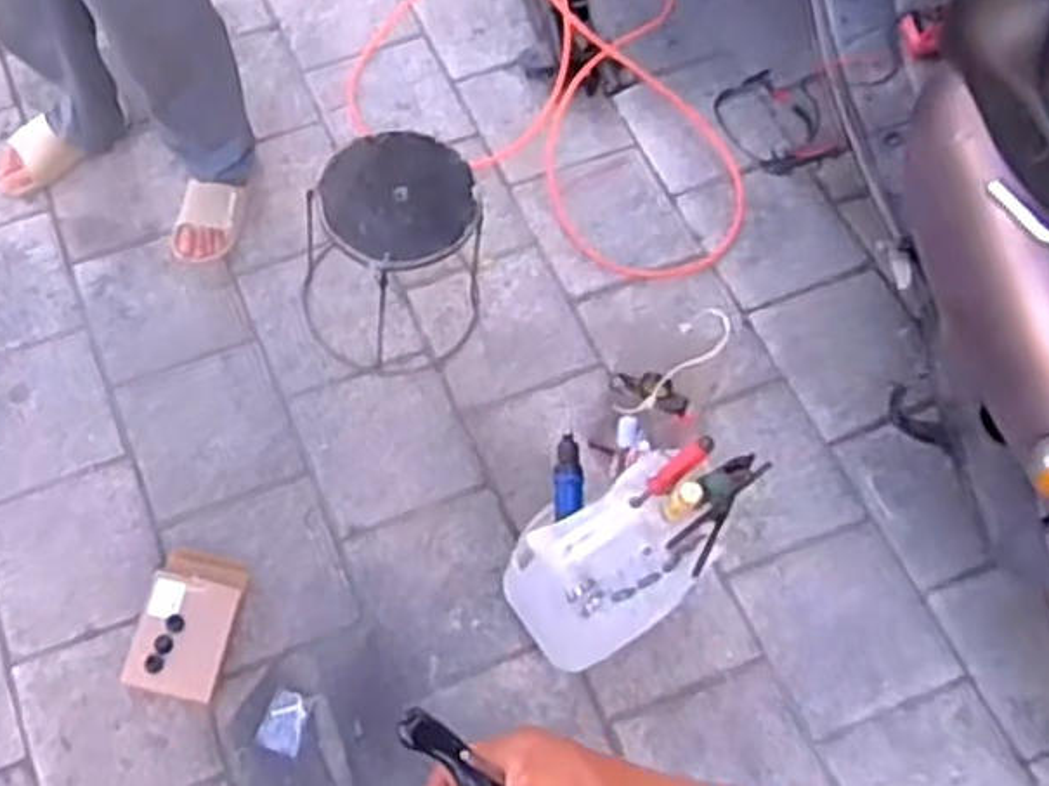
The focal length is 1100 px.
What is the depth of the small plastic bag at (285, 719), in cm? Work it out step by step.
Edges: (295, 691), (273, 752)
Real size ≈ 8.9 cm
Apparent size = √((295 - 273)² + (752 - 691)²) = 65 px
Distance = focal length · real size / apparent size = 1100 · 8.9 / 65 = 150.6 cm
